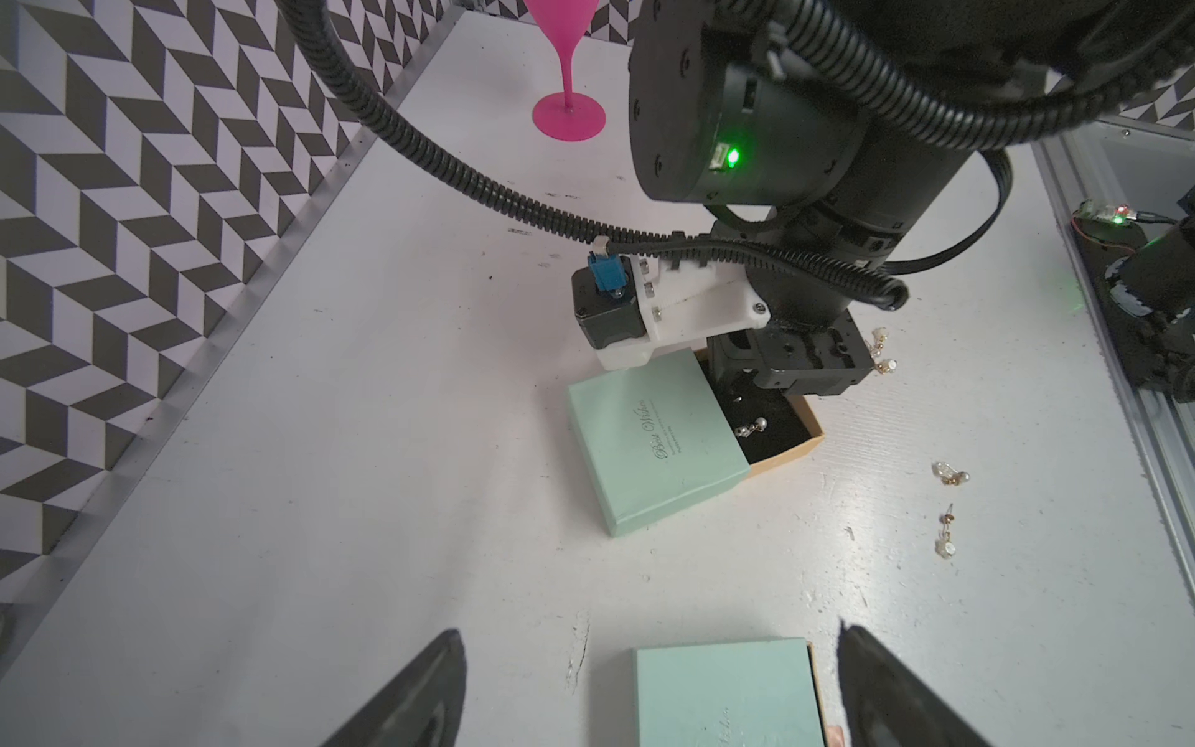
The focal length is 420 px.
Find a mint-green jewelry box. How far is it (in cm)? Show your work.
Location: (653, 431)
Endpoints: (587, 463), (724, 415)
Size in pixels = sqrt((724 - 587)**2 + (463 - 415)**2) = 145 px
Actual size ~ 9.3 cm
Distance = focal length * actual size / size in pixels = 420 * 9.3 / 145 = 26.9 cm
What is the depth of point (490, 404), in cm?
29.8
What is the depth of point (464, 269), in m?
0.346
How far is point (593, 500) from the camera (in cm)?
27.4
